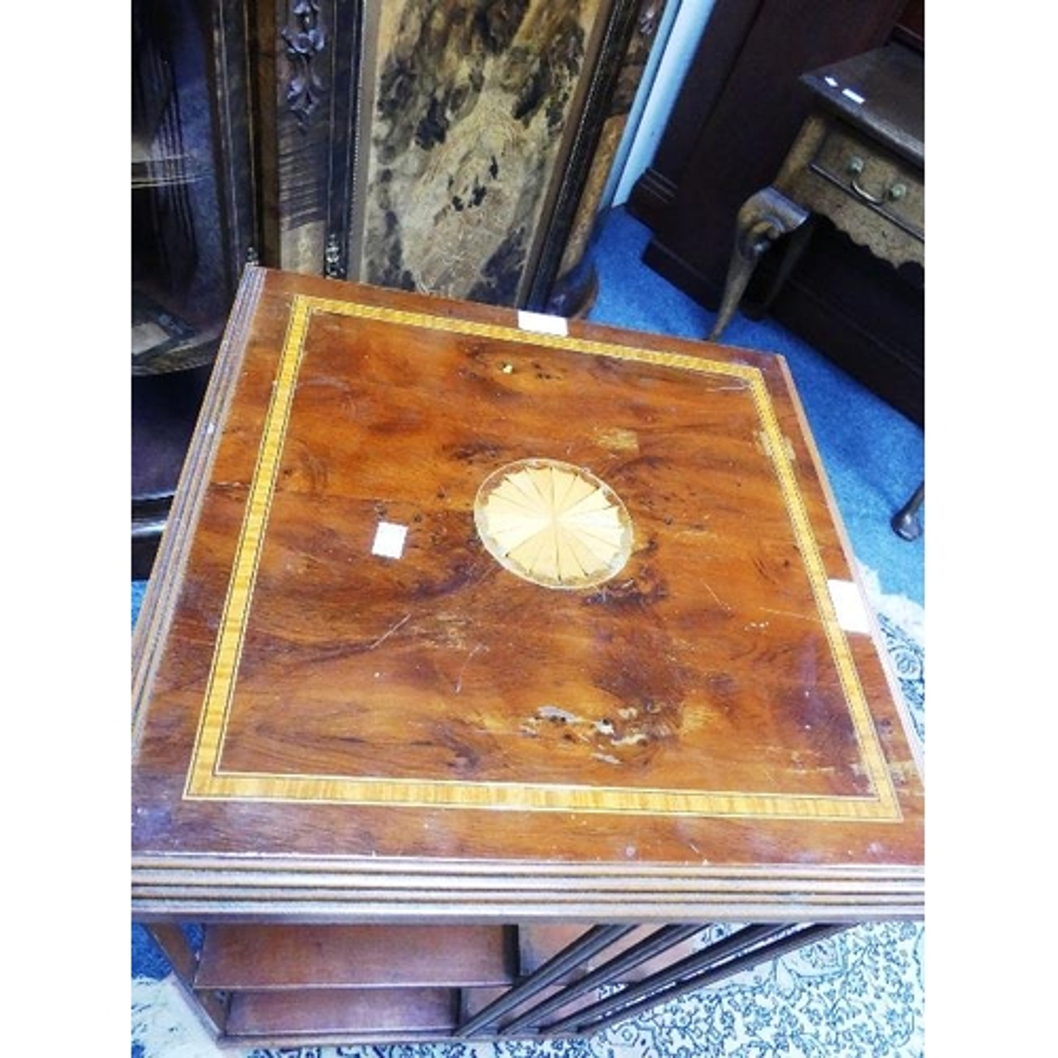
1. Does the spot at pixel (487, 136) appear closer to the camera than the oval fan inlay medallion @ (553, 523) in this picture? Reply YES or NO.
NO.
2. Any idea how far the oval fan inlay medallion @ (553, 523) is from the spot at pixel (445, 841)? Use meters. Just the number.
0.248
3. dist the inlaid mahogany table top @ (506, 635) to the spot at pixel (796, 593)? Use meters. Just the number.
0.221
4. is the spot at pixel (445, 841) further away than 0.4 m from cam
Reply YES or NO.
YES.
